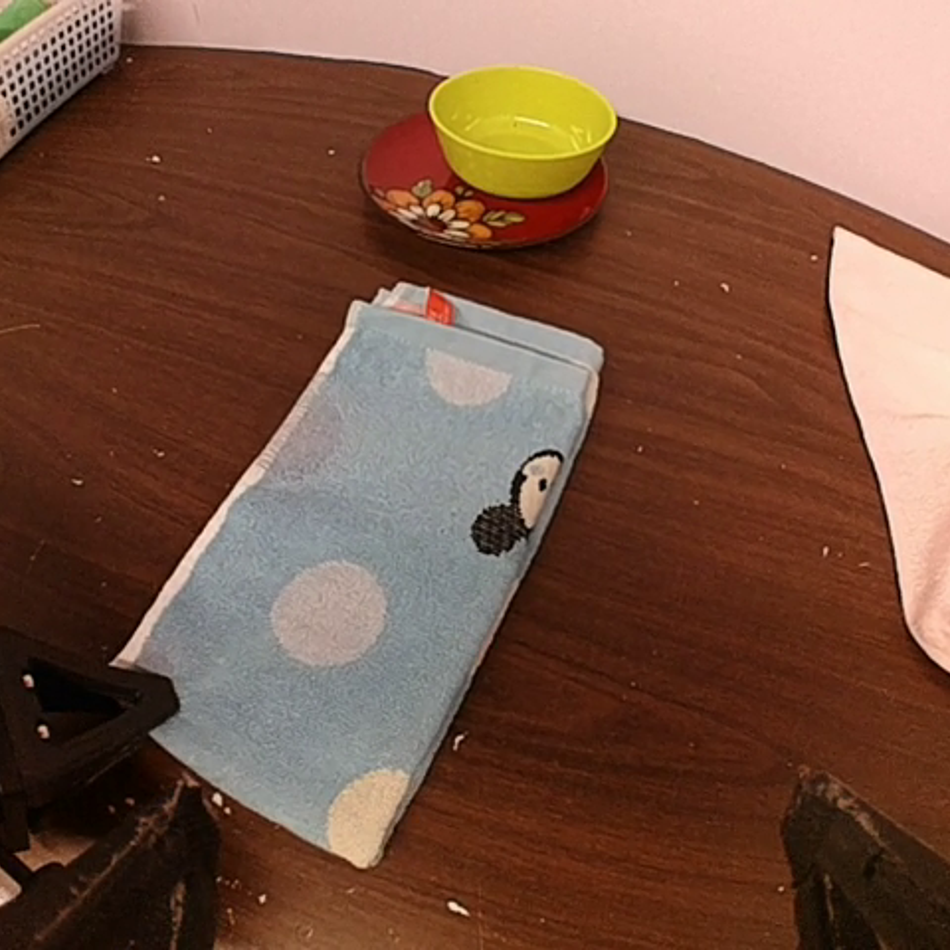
Measured against the claw, the towel at (321, 628) lies left.
The distance from the camera to the towel at (321, 628) is 25.9 cm.
